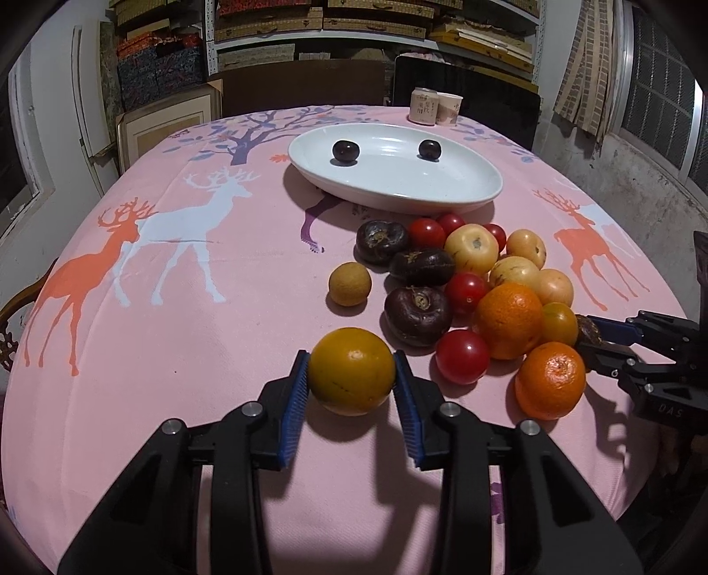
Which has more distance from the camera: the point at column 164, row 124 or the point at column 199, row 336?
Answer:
the point at column 164, row 124
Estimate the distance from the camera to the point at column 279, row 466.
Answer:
61 mm
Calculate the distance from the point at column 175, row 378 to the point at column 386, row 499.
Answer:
131 mm
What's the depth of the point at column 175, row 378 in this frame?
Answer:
129 mm
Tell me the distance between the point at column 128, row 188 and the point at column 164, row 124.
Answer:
1145 mm
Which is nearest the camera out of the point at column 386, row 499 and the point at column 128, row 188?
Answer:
the point at column 386, row 499
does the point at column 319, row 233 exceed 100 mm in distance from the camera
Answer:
yep
